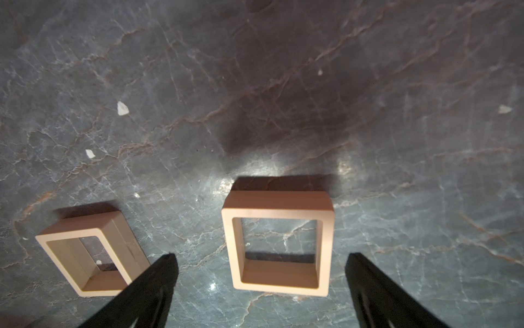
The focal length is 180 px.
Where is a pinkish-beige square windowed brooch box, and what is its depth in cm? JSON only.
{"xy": [261, 276], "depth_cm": 14.2}
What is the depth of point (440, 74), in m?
0.093
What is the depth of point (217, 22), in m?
0.097
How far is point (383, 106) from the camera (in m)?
0.101
